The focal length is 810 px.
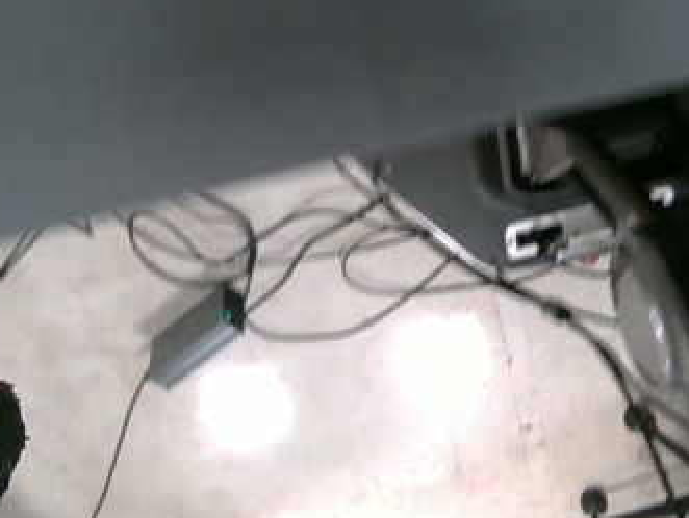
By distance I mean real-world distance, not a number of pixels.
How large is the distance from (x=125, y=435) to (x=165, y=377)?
0.954 feet

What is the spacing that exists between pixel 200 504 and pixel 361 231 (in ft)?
2.85

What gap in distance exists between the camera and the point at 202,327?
1428 mm

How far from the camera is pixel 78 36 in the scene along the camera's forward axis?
0.631ft

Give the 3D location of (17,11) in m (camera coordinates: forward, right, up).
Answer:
(0.187, -0.076, 0.058)

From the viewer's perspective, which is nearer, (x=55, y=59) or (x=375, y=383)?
(x=55, y=59)

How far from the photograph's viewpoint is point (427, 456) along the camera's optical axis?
5.972ft

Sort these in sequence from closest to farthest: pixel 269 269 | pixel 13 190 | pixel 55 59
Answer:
1. pixel 55 59
2. pixel 13 190
3. pixel 269 269

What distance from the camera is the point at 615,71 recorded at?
0.710 ft

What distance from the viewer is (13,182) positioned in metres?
0.22

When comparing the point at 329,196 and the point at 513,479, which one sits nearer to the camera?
the point at 329,196

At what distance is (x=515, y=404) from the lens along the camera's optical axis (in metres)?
1.73

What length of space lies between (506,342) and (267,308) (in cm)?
47.7

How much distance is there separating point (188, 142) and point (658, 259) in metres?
0.38

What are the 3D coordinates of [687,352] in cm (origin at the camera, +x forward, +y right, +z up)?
(47.4, 20.1, -5.5)

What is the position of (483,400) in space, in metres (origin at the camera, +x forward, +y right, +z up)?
(1.705, 0.292, -0.296)

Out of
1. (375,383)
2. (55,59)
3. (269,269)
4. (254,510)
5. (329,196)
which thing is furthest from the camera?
(254,510)

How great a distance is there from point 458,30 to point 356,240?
3.870 ft

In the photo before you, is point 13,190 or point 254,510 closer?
point 13,190

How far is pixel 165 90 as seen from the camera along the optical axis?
20.5 cm

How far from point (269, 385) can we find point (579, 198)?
84.3cm

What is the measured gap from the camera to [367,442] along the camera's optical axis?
1765 mm

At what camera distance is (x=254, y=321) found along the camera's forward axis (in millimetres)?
1491
